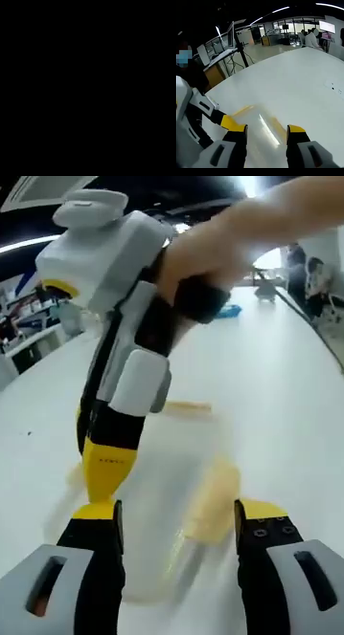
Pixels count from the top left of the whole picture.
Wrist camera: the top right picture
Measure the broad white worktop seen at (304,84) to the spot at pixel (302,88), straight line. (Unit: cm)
It comes to 3.0 cm.
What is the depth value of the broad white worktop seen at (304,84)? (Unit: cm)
The depth is 26.2 cm.
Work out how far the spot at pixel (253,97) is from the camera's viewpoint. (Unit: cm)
Estimated at 27.6 cm.
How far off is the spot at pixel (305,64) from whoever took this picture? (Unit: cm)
Around 37.5 cm.
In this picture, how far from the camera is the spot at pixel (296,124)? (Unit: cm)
The camera is 15.7 cm from the spot at pixel (296,124).
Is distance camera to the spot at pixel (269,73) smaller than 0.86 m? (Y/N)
Y
